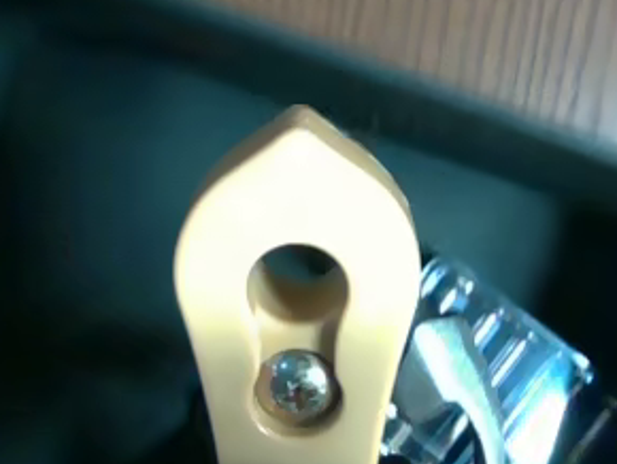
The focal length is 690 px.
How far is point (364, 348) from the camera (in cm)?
7.8
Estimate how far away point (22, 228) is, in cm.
16.7
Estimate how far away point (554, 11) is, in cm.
17.4
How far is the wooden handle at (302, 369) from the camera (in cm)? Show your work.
Physical size: about 2.2 cm
Edges: (198, 369), (396, 369)
Size in the image = 396 - 198 = 198 px
Distance from the camera = focal length * physical size / size in the image = 690 * 2.2 / 198 = 7.7 cm
